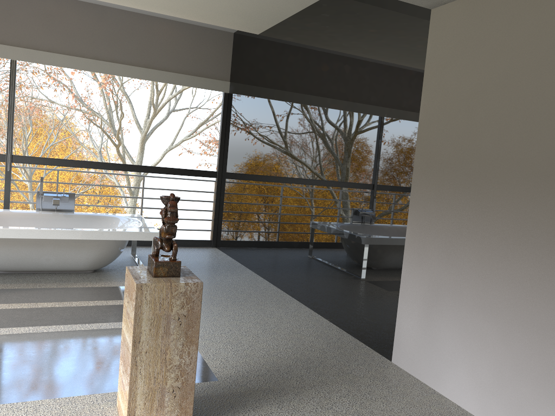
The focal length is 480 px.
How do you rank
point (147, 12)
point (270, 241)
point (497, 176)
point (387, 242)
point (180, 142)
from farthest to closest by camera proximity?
point (180, 142)
point (147, 12)
point (270, 241)
point (387, 242)
point (497, 176)

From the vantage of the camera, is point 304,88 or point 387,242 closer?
point 387,242

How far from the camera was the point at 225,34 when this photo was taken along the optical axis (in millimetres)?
6565

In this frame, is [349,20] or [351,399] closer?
[351,399]

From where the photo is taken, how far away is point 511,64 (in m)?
2.48

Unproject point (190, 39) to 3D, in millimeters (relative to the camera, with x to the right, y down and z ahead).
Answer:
(-1154, -2168, 6375)

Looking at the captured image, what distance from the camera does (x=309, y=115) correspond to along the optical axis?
14.7 ft

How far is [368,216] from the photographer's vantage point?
354 cm

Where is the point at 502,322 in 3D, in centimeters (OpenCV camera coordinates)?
(115, 61, 245)

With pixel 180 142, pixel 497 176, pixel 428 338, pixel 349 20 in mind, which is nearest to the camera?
pixel 497 176

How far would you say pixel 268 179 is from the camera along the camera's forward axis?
528 centimetres

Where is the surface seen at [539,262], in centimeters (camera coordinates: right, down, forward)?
(124, 28, 228)

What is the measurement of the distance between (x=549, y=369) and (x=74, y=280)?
389 centimetres

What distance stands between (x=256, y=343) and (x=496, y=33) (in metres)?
2.43

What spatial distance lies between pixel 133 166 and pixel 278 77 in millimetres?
2373

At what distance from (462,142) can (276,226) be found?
101 inches

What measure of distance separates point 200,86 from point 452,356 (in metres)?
4.91

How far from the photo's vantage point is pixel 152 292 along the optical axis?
2033 millimetres

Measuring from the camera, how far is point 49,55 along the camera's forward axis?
18.7 feet

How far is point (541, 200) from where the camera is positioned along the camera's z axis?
7.52 feet

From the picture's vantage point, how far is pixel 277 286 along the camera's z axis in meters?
4.92

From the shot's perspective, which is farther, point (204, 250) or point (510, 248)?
point (204, 250)

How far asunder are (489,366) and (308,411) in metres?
0.98
